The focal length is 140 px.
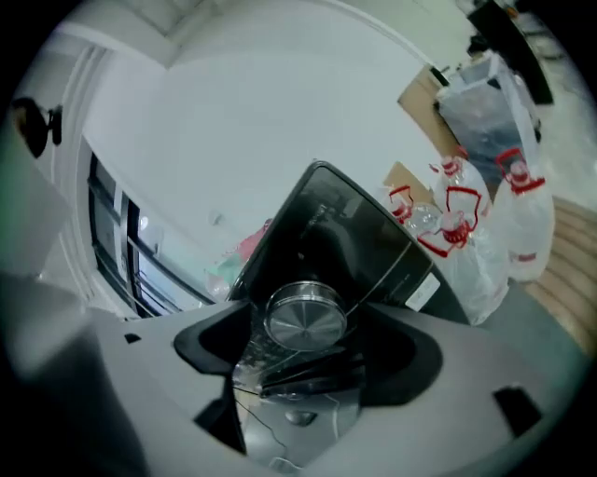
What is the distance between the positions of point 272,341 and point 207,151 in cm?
103.6

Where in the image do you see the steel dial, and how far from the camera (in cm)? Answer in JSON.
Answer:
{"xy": [305, 316], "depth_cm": 8.4}

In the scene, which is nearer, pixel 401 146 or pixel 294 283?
pixel 294 283

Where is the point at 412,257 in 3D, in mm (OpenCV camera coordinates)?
(90, 18, 96)

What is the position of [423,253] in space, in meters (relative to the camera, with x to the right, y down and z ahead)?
(0.103, 0.016, 0.096)

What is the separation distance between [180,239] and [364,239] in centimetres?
132.9

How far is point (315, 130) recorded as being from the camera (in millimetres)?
683

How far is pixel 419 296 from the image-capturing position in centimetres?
10.7

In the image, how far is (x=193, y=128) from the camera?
64.3 cm

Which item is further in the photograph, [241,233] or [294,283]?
[241,233]

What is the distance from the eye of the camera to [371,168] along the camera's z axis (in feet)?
2.477

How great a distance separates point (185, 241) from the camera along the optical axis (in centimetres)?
95.4

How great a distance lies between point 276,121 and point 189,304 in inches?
97.43

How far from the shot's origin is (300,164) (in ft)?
2.475

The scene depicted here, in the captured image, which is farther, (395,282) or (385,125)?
(385,125)

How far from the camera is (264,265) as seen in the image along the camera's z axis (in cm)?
10.0

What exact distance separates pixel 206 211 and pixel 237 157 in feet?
1.402

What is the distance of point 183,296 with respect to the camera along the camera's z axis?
5.208 ft
